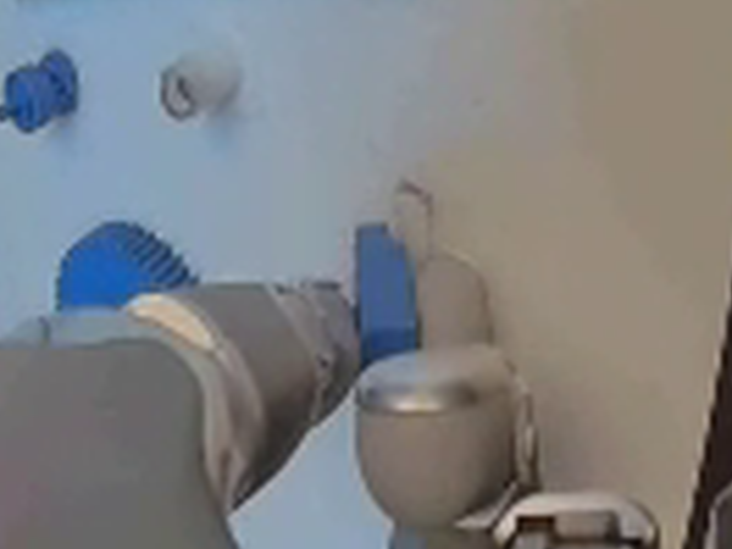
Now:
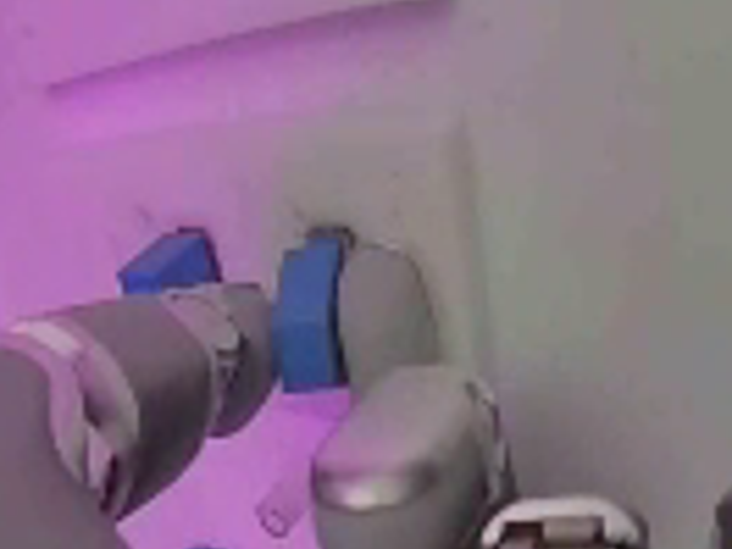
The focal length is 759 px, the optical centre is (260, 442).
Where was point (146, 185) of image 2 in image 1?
out of view
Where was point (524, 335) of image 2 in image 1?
out of view
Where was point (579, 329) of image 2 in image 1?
out of view
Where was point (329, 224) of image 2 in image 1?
out of view
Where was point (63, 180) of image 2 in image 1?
out of view
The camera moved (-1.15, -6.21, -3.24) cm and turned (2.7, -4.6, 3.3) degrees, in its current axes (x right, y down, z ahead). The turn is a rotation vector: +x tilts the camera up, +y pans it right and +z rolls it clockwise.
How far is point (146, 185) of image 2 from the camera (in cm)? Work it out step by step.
In image 1: out of view, so can't triangulate
Depth by eye ~ 16.4 cm
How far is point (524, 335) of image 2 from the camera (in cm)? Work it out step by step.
In image 1: out of view, so can't triangulate
Depth by eye ~ 12.9 cm
